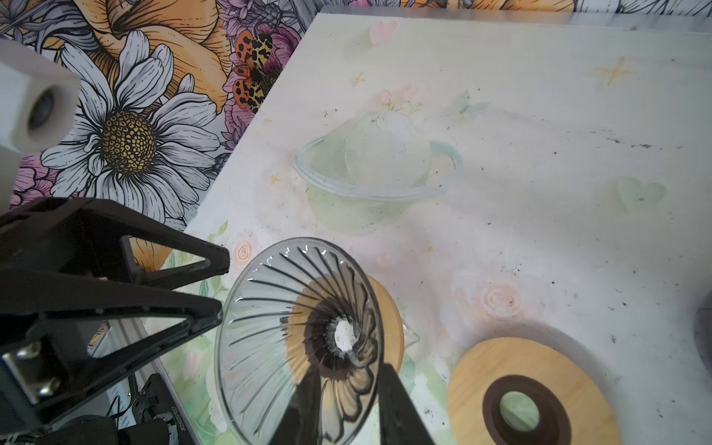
Camera distance of the surface at (162, 64)? I need it in inches. -> 17.1
Measure the straight-line distance from the surface at (162, 64) to the surface at (412, 15). I need it in inches. -> 17.4
Determine whether the surface at (514, 86) or the surface at (412, 15) is closer to the camera. -> surface at (514, 86)
Of the surface at (216, 50) and the surface at (627, 69), which sits deeper in the scene? -> surface at (216, 50)
